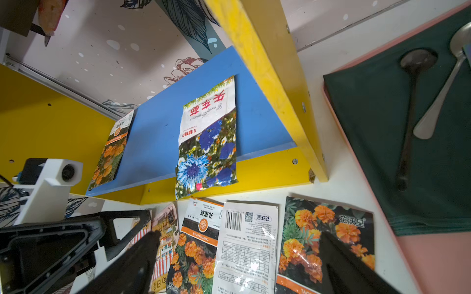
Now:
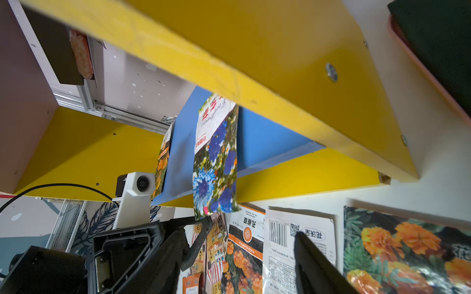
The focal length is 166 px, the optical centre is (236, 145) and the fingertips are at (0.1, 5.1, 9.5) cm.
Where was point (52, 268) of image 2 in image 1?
out of view
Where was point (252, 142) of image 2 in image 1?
[247, 137]
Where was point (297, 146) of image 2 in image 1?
[281, 143]
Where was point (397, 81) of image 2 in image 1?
[322, 122]
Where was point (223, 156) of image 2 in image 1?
[219, 146]
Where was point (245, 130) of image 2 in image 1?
[241, 129]
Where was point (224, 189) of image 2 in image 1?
[222, 169]
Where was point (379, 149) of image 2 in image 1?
[317, 155]
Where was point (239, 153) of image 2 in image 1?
[238, 144]
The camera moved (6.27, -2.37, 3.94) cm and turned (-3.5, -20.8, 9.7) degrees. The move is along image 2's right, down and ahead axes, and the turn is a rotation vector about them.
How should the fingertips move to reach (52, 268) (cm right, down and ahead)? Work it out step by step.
Match in image 1: out of view, so can't triangulate
Estimated depth ≈ 18.8 cm
Right of the camera ≈ -20.9 cm
Down from the camera ≈ 13.1 cm
From the fingertips = (right, down, depth) - fingertips = (-20.9, 13.1, 18.8) - (0.1, 5.1, 9.5) = (-21.0, 8.0, 9.3) cm
Between the fingers? no
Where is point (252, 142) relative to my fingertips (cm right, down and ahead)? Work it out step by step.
Match in image 1: (247, 137)
Lens distortion: small
With the camera's turn undone = (247, 137) rotated by (3.5, 20.8, -9.7) degrees = (309, 118)
Disparity in x = 309 - 252 = 57 px
Pixels from centre = 309 - 236 = 73 px
Depth = (focal length * move right - pixels from centre * move ahead) / disparity = (166 * 6.27 - 73 * 3.94) / 57 = (1040.82 - 287.62) / 57 = 753.2 / 57 = 13.2 cm
Right of the camera = (x - centre x) * depth / focal length = (252 - 236) * 13.2 / 166 = 1.3 cm
Down from the camera = (y - centre y) * depth / focal length = (142 - 145) * 13.2 / 166 = -0.2 cm
From the fingertips = (right, down, depth) - fingertips = (1.3, -0.2, 13.2) - (0.1, 5.1, 9.5) = (1.2, -5.3, 3.7) cm
Between the fingers? no
